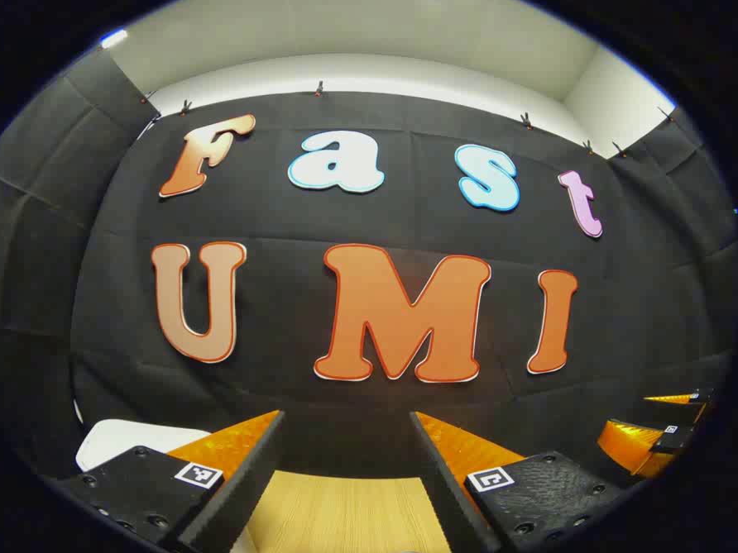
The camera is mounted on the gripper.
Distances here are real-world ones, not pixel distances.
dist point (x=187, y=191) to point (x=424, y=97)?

The 3D distance between point (x=187, y=191) and point (x=424, y=97) comes to 0.933 m.

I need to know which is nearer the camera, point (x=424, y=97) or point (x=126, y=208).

Of point (x=424, y=97) and point (x=126, y=208), nearest the camera position is point (x=126, y=208).

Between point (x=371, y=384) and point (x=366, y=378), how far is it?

The distance from point (x=366, y=378) to point (x=371, y=384) is 0.026 m.

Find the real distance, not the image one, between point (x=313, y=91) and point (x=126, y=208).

The actual distance between point (x=313, y=91) and point (x=126, y=208) is close to 0.857 m.

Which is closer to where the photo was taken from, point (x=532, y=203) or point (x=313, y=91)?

Between point (x=532, y=203) and point (x=313, y=91), the one closer to the camera is point (x=532, y=203).

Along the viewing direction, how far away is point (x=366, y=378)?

The z-distance from the camera to point (x=366, y=378) is 0.540 m.

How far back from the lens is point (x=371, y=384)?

Point (x=371, y=384) is at a depth of 0.547 m.

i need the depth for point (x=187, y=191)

The range from the camera to point (x=187, y=191) is 0.626 m.

